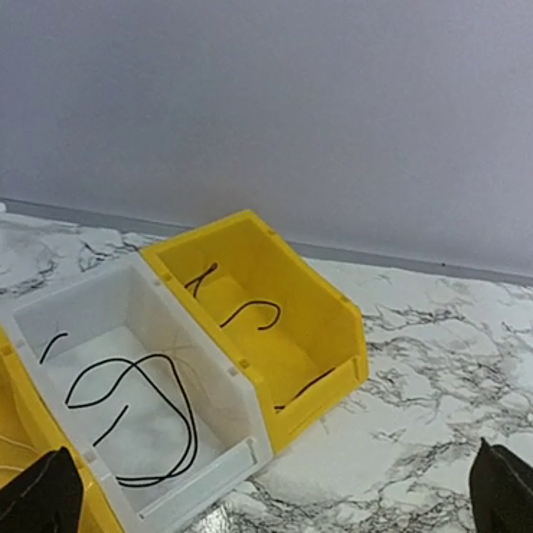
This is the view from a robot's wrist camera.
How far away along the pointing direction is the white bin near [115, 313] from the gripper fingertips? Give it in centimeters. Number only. 25.6
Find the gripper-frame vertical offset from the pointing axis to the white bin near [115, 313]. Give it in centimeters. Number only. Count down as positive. 13.3
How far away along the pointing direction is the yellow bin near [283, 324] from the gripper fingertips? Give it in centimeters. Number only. 30.6
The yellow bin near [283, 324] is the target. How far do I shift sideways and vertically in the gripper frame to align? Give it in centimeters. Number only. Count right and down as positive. (0.9, 17.7)
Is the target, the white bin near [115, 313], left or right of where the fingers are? left
